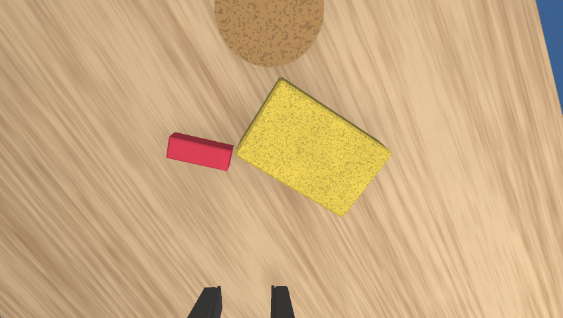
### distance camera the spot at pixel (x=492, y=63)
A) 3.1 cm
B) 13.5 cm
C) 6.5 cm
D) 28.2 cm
D) 28.2 cm

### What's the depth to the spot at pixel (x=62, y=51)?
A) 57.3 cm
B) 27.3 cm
B) 27.3 cm

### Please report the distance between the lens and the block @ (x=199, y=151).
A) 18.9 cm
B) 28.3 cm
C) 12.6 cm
B) 28.3 cm

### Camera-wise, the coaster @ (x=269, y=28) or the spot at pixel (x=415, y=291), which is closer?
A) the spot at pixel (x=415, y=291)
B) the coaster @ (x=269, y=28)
B) the coaster @ (x=269, y=28)

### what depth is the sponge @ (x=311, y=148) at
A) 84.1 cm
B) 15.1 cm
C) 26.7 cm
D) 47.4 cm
C) 26.7 cm

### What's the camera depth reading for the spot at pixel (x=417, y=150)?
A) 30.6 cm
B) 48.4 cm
A) 30.6 cm

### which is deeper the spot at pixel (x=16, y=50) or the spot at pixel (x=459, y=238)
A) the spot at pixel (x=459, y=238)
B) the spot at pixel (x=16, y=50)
A) the spot at pixel (x=459, y=238)

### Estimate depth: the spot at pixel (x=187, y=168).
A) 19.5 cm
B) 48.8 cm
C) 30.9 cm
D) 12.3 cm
C) 30.9 cm

